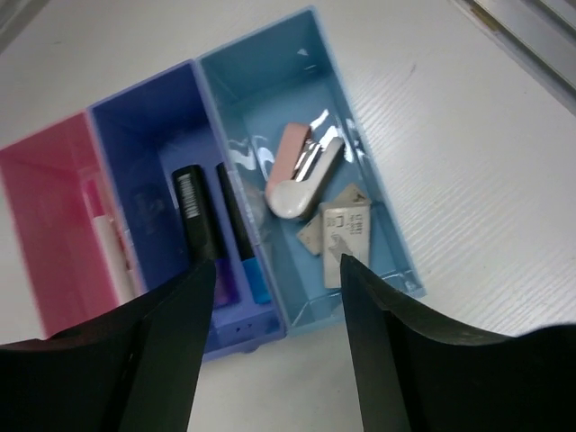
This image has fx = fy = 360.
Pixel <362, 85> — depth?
25.8 centimetres
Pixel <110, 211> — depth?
27.8 centimetres
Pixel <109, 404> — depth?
6.4 centimetres
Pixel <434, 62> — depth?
25.0 centimetres
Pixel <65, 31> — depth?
30.7 centimetres
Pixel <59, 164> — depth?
25.9 centimetres
